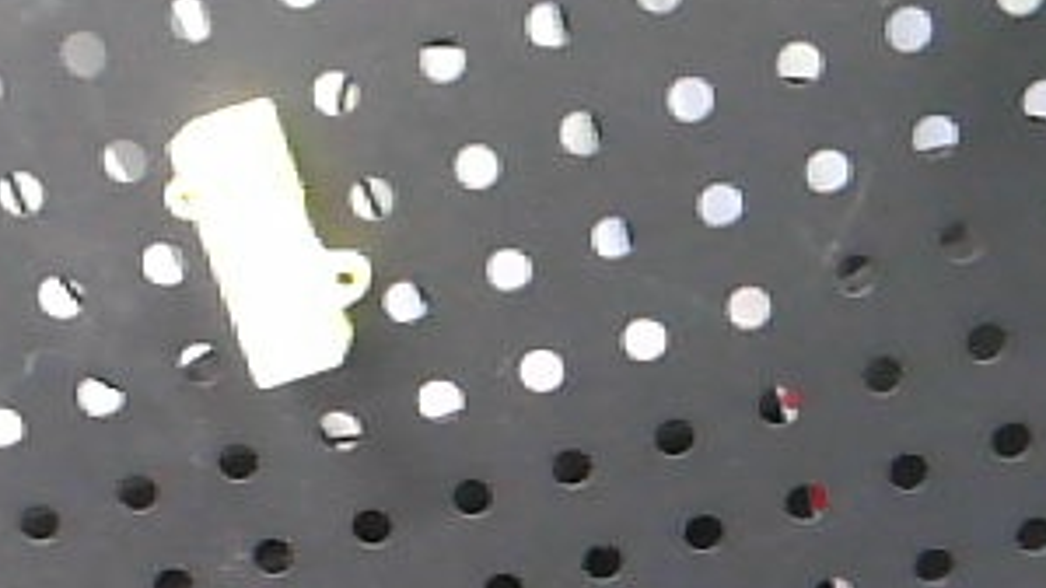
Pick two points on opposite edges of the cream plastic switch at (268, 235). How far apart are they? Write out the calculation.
True span ≈ 3.8 cm
Edge pixels: (210, 114), (333, 370)
Span in pixels = √((333 - 210)² + (370 - 114)²) = 284 px
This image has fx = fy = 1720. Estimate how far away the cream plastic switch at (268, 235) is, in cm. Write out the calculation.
Distance from the camera = focal length × true span / span in pixels = 1720 × 3.8 / 284 = 23.0 cm
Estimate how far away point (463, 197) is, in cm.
24.4
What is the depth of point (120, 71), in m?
0.24
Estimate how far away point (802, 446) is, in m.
0.26
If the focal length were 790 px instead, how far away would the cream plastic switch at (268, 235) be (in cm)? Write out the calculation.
Distance from the camera = focal length × true span / span in pixels = 790 × 3.8 / 284 = 10.6 cm
